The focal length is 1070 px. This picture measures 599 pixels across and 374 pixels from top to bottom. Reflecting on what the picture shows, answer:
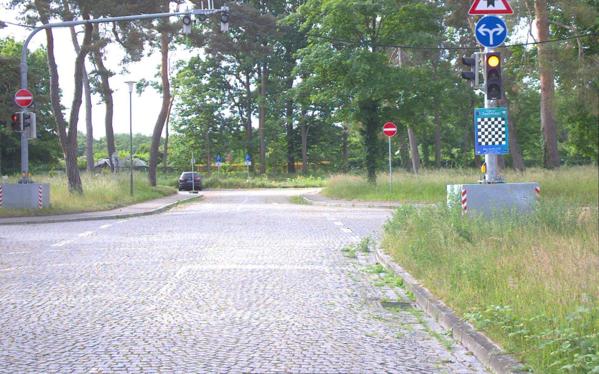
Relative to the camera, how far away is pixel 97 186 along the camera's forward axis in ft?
145

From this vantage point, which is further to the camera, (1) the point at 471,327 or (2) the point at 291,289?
(2) the point at 291,289

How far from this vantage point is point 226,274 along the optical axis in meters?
15.1

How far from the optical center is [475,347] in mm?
9400

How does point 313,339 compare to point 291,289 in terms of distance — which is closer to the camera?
point 313,339

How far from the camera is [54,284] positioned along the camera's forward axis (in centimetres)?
1454

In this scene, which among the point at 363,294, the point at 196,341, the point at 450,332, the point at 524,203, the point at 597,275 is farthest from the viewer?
the point at 524,203

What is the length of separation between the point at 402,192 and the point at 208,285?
3171 cm

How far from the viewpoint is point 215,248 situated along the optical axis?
2012 cm

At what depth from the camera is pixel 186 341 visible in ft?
30.4

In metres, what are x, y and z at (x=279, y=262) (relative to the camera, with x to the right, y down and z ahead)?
(-0.29, 1.27, 17.25)

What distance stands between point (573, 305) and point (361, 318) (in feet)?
9.97

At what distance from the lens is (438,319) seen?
38.1ft

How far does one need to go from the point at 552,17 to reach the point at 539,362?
36702mm

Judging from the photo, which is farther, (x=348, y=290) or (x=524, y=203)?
(x=524, y=203)

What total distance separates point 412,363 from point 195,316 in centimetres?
297

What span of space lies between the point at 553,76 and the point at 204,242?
25.3 meters

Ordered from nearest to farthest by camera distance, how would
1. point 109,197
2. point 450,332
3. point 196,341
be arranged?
point 196,341 < point 450,332 < point 109,197

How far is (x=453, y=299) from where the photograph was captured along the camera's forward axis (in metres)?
11.8

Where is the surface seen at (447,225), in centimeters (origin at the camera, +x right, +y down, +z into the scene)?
(221, 62, 1574)

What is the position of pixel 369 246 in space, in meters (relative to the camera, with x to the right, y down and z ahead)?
(1.31, 1.15, 19.40)

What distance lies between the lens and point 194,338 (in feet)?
31.1

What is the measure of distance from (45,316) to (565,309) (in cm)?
539
